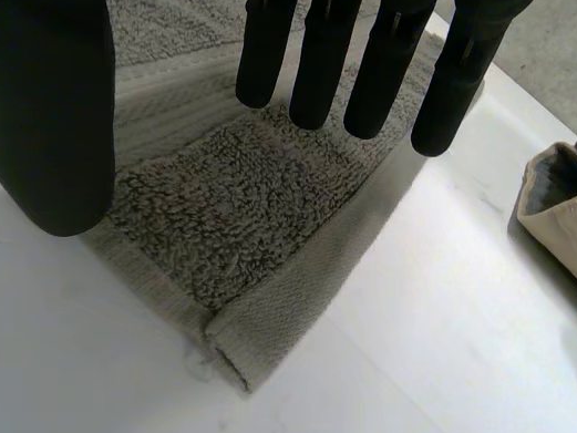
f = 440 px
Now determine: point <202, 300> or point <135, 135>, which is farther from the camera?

point <135, 135>

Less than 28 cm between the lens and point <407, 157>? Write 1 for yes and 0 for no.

1

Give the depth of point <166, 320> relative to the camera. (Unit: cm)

10.4 cm

